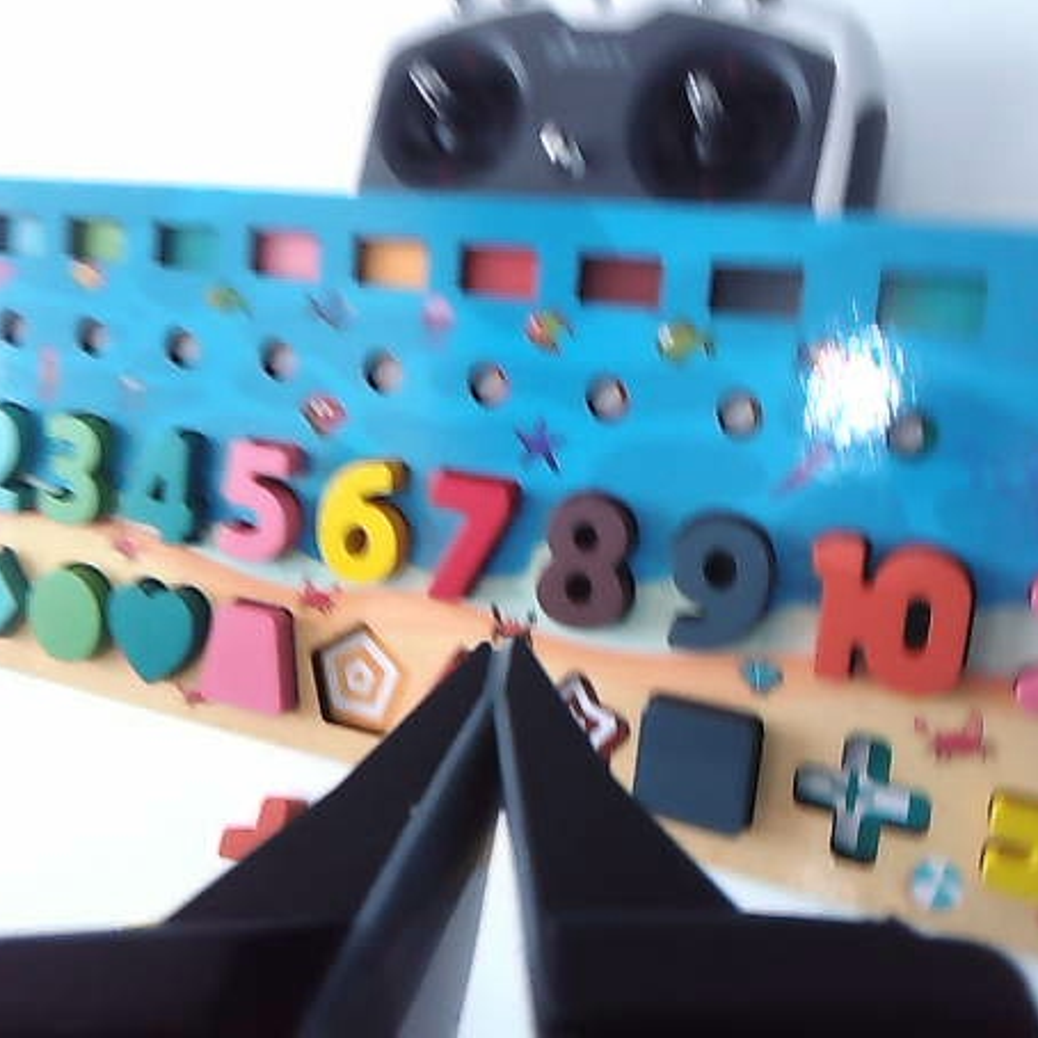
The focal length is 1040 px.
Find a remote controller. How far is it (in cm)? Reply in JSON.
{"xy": [723, 94], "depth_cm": 29.1}
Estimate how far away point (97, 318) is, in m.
0.356
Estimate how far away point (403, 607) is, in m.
0.323
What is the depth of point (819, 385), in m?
0.273
